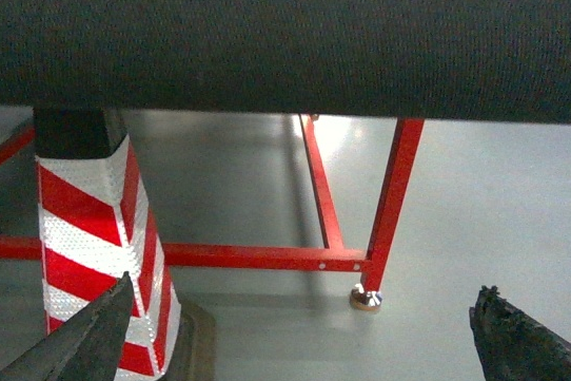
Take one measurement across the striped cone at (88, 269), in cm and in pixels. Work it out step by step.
True span ≈ 19.8 cm
Edge pixels: (43, 280), (162, 253)
Span in the image = √((162 − 43)² + (280 − 253)²) = 122 px
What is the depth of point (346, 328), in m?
0.974
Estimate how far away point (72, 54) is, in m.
0.149
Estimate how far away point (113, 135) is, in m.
0.575
